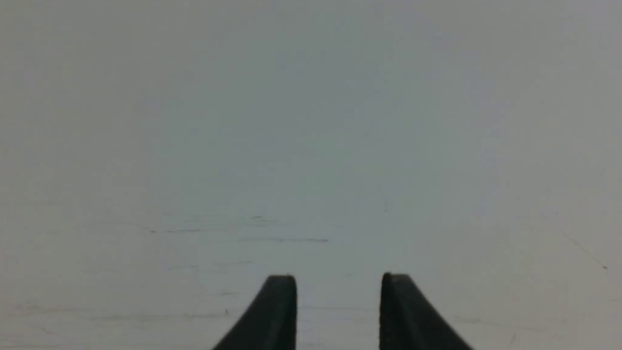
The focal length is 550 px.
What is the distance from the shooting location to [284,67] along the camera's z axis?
0.334m

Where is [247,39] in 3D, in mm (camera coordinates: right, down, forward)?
(-39, -83, 335)

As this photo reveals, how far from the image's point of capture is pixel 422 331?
8.9cm

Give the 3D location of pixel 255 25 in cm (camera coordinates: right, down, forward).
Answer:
(-3.4, -9.1, 33.4)

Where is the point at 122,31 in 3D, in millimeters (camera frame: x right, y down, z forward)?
(-116, -88, 339)

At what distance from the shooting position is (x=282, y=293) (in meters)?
0.105

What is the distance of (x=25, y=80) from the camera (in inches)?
13.54

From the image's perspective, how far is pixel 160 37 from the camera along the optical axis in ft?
1.106

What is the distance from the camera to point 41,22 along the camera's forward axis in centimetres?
34.3

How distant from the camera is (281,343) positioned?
0.092 m

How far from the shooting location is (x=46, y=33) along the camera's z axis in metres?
0.342

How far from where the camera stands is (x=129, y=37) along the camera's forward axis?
0.339m
